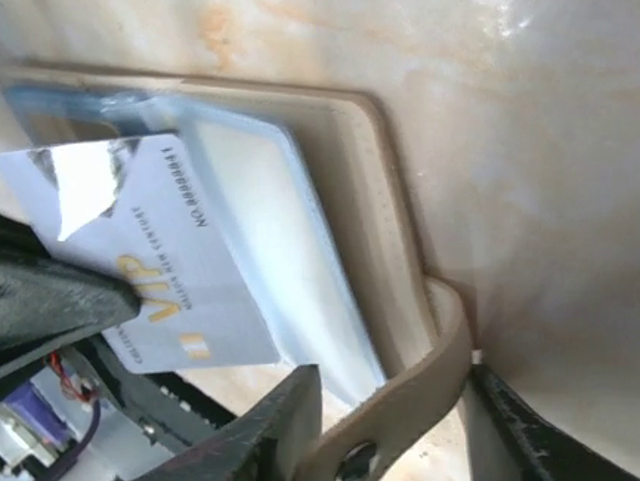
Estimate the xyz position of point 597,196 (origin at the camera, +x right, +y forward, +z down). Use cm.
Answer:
(4.1, 9.1, -0.7)

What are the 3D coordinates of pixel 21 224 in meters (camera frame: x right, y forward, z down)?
(-0.087, 0.203, -0.004)

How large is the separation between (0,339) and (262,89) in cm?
12.9

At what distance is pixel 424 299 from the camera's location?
0.449 feet

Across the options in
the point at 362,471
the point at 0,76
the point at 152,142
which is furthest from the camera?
the point at 0,76

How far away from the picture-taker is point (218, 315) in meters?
0.199

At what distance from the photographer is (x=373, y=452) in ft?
0.359

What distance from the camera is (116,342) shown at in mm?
217

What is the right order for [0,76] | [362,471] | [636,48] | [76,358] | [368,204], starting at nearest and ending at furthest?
[636,48], [362,471], [368,204], [0,76], [76,358]

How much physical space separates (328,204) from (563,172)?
0.059 m

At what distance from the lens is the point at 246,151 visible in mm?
146

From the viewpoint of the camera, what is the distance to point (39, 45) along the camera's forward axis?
0.199m

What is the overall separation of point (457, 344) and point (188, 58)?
0.278ft

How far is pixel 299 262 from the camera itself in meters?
0.158

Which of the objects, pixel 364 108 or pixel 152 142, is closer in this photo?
pixel 364 108

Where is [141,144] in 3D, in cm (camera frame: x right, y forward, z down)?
(-4.2, 16.4, -2.3)

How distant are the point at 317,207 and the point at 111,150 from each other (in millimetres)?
61

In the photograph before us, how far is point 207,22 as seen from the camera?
134mm

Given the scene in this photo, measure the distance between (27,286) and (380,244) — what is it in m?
0.112

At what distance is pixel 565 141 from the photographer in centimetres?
9.0

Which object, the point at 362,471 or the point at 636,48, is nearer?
the point at 636,48

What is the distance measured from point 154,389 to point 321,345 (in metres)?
0.257

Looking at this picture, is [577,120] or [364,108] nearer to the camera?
[577,120]
